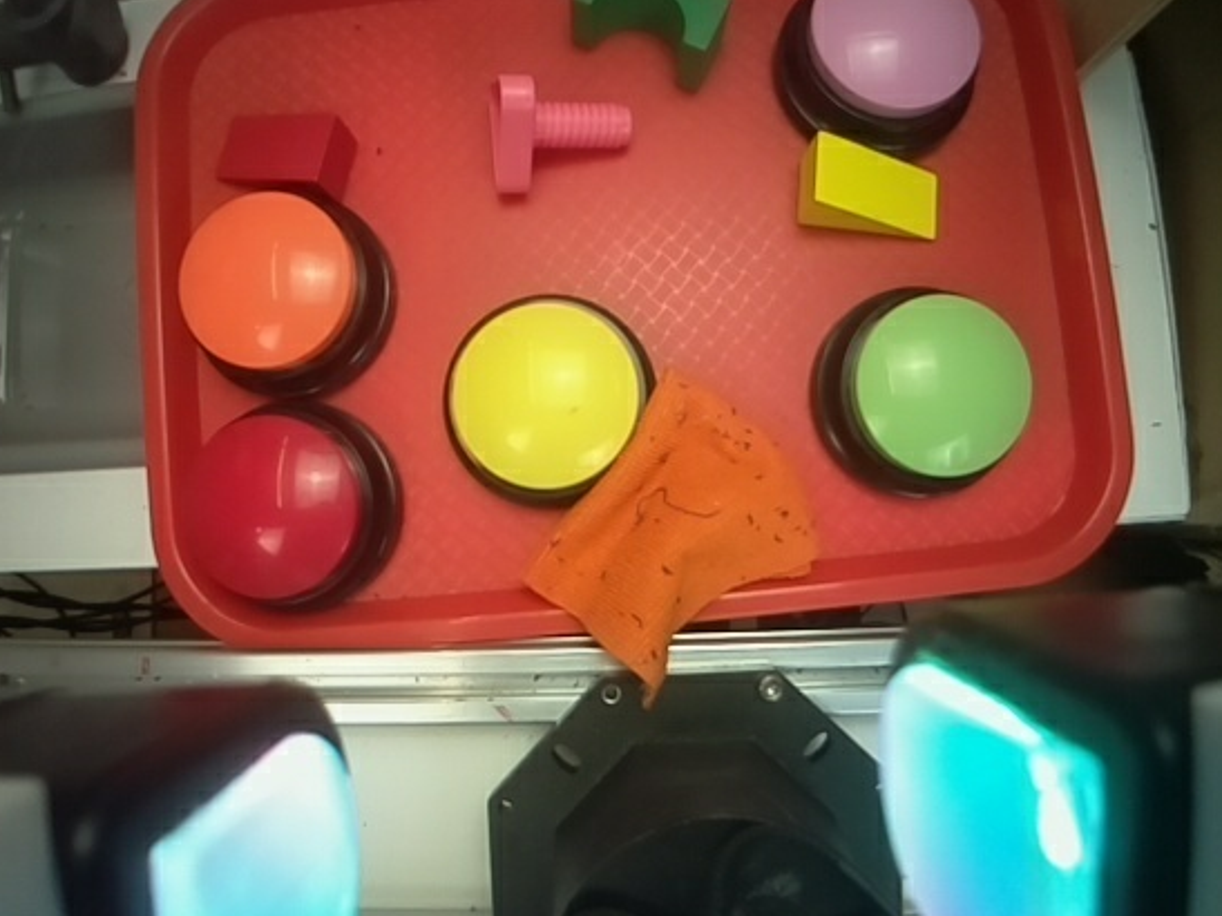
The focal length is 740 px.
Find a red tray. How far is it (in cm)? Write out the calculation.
Position in the image: (441, 573)
Edges: (143, 320), (1099, 230)
Span in pixels = √((1099 − 143)² + (320 − 230)²) = 960 px
Actual span ≈ 39.6 cm
Depth = focal length × actual span / span in pixels = 740 × 39.6 / 960 = 30.5 cm
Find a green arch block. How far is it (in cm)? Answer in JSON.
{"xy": [651, 10], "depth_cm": 30.0}
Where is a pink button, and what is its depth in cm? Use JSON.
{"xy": [888, 39], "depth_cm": 28.1}
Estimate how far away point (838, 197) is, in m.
0.29
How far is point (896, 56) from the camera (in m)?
0.28
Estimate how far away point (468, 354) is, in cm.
27.2
